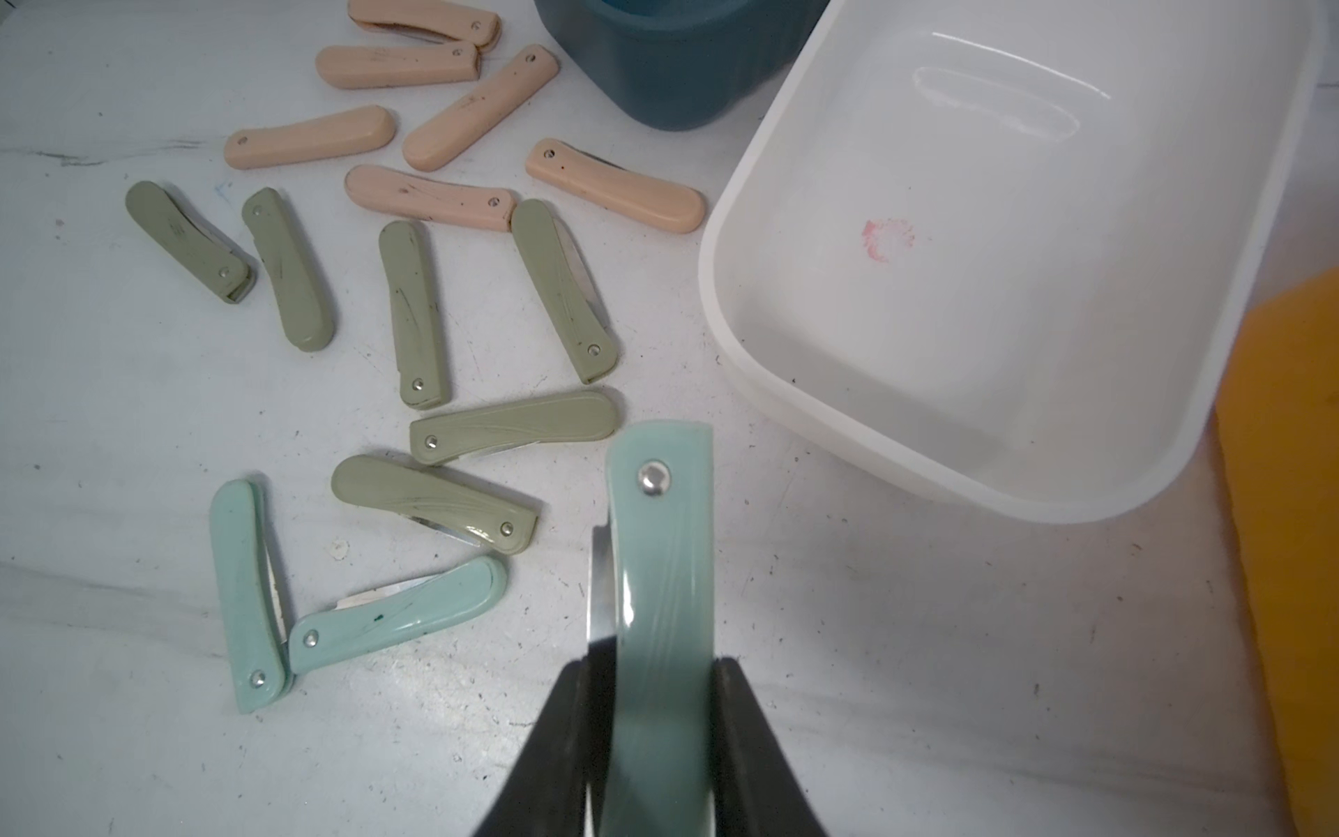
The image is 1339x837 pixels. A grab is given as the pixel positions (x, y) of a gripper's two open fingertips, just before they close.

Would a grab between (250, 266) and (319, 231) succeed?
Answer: No

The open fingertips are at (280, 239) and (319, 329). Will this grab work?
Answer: No

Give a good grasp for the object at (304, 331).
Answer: [[261, 301], [333, 255]]

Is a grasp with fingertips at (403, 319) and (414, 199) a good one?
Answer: No

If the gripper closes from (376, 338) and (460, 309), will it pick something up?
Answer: Yes

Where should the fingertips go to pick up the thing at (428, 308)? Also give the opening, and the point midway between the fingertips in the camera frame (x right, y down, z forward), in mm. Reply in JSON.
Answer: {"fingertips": [[372, 326], [459, 287]], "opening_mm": 48, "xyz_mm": [-122, -54, 243]}

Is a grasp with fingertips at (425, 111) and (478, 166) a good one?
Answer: Yes

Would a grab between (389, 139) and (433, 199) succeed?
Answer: No

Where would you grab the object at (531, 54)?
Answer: [[451, 95], [497, 152]]

